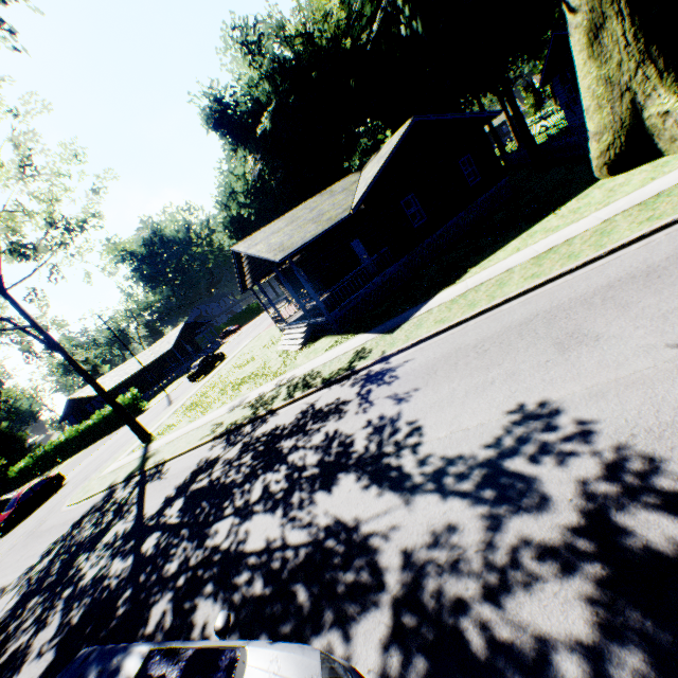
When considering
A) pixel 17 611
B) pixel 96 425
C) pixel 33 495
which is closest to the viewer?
pixel 17 611

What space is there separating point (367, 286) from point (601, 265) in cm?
1037

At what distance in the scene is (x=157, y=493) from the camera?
40.7 ft

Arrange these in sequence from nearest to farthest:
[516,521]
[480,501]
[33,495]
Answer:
[516,521] → [480,501] → [33,495]

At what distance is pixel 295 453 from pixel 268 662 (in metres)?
5.57

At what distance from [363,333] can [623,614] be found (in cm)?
1153

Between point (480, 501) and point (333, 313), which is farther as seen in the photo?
point (333, 313)

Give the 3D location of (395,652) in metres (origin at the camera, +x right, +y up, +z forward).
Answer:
(0.60, -3.31, 3.58)

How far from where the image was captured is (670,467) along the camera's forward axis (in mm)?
3535

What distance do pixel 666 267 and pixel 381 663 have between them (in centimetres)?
792

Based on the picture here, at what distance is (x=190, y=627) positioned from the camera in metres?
5.64

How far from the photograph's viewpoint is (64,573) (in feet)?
36.0

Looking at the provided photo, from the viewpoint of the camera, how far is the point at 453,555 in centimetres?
408

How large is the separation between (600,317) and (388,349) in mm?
5664

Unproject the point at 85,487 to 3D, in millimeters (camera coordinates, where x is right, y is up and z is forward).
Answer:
(-15530, -9111, 20750)

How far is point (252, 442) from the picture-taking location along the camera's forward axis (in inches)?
439

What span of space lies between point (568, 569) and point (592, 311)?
16.3 ft

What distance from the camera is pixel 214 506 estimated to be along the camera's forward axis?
879 cm

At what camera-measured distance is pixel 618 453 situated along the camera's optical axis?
13.0 ft

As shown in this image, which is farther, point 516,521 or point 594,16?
point 594,16

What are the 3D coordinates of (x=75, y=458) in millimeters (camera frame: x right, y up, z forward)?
(-31669, -14337, 40781)

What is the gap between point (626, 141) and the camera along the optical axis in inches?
462

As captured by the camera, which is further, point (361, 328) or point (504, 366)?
point (361, 328)
